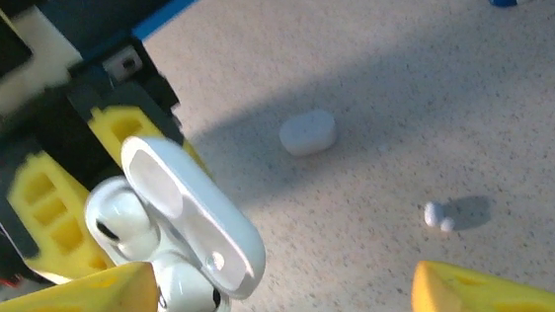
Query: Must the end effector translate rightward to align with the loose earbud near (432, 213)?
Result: Yes
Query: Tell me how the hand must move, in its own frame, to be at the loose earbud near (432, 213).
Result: 0.124 m to the right / 0.124 m down / 0.189 m forward
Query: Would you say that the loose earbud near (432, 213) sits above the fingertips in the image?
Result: Yes
